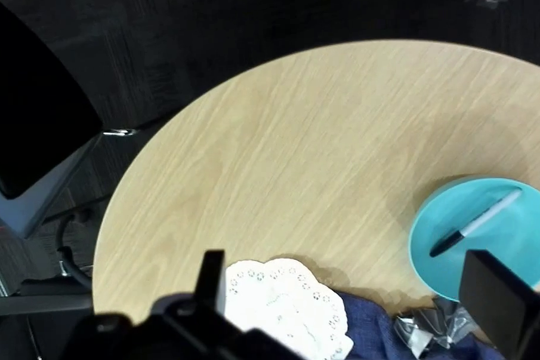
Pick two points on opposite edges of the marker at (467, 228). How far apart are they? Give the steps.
Actual size ≈ 13.1 cm
Edges: (430, 255), (521, 191)
Size in pixels = √((521 − 430)² + (255 − 191)²) = 111 px
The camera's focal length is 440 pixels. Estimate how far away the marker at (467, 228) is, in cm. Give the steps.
Depth = focal length × actual size ÷ size in pixels = 440 × 13.1 ÷ 111 = 51.9 cm
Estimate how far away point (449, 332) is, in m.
0.587
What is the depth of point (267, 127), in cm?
57.5
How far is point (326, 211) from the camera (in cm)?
60.6
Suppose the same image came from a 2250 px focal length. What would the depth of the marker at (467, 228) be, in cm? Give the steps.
Depth = focal length × actual size ÷ size in pixels = 2250 × 13.1 ÷ 111 = 265.5 cm
